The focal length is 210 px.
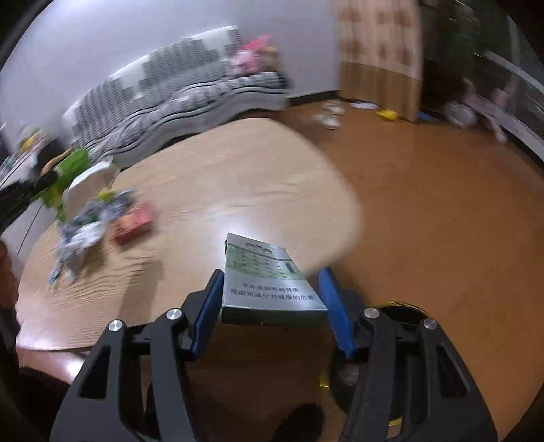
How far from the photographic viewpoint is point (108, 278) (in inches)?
10.08

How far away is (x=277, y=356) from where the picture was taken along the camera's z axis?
0.522 m

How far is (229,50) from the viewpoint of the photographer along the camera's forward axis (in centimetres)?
110.9

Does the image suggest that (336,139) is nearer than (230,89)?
No

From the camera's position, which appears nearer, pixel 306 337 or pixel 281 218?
pixel 281 218

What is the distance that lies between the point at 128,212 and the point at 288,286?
0.393 meters

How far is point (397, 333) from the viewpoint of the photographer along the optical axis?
64mm

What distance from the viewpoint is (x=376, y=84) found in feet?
4.625

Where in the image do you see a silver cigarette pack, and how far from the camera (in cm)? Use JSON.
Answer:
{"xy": [269, 275], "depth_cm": 12.5}

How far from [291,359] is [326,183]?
0.498 metres

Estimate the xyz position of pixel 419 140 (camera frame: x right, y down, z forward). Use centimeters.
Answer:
(102.6, -57.5, 111.5)

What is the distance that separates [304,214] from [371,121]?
1.545 m

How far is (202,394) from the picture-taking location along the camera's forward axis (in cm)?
45.6

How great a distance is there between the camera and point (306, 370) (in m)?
0.477

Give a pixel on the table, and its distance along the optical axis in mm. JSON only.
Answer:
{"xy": [221, 177], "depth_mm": 365}

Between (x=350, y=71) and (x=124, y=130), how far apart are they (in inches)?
76.26

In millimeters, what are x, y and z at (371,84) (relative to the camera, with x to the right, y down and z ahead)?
(910, -1272, 1452)

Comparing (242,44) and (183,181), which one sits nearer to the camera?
(183,181)

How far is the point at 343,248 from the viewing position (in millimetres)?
224
